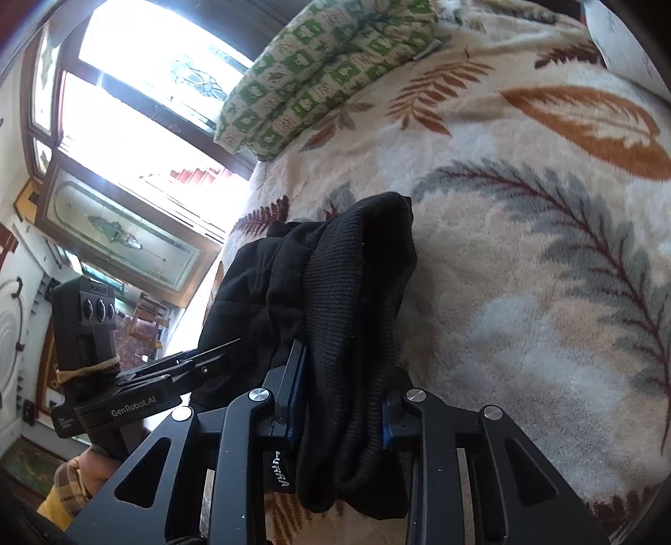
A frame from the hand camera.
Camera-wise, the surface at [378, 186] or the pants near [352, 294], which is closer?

I'd say the pants near [352, 294].

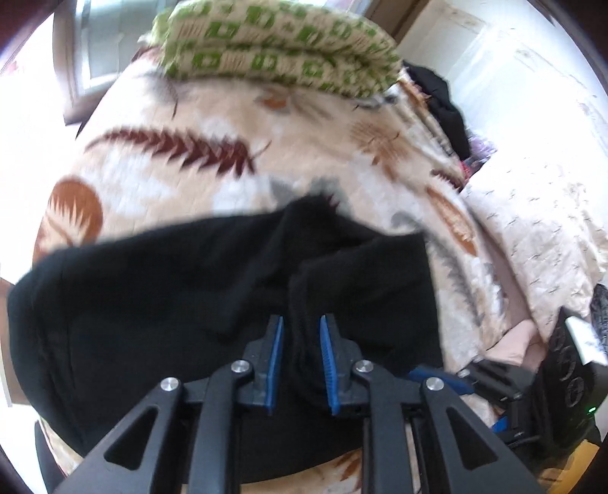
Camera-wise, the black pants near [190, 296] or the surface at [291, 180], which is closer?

I'd say the black pants near [190, 296].

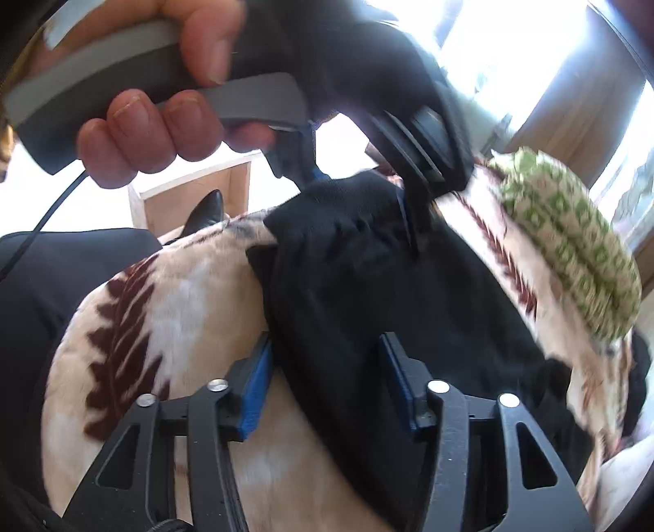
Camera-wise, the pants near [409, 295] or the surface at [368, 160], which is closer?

I'd say the pants near [409, 295].

